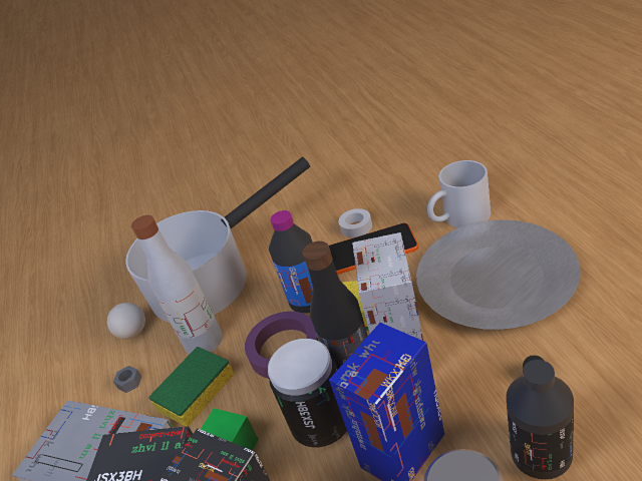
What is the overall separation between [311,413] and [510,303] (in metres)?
0.330

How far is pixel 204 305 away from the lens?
92.4 cm

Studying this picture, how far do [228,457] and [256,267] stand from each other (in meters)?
0.539

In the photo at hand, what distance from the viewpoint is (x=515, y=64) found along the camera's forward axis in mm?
1424

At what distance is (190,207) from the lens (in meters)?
1.278

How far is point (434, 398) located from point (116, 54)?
1.760 meters

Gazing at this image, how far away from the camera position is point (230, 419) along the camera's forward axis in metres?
0.791

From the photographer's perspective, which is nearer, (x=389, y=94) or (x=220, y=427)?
(x=220, y=427)

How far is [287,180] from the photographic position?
1069 millimetres

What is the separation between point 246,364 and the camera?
92.3 cm

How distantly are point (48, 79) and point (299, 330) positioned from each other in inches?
59.72

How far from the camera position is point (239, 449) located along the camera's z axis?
573 millimetres

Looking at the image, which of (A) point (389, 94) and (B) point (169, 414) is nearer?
(B) point (169, 414)

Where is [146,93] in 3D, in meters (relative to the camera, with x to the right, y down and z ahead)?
(-0.475, -0.402, 1.780)

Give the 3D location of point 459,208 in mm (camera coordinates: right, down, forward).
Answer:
(219, -50, 1014)

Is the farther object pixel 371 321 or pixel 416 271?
pixel 416 271

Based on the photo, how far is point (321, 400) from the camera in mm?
733
